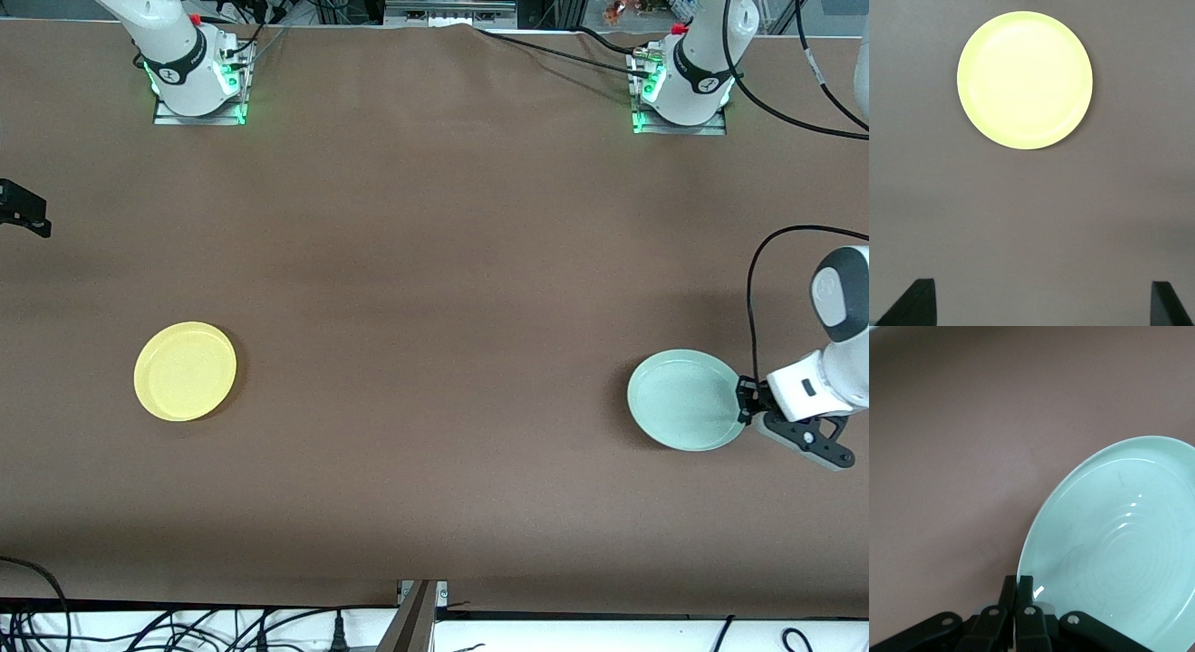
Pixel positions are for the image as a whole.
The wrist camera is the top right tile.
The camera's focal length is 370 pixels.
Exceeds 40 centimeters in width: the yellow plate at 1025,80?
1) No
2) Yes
1
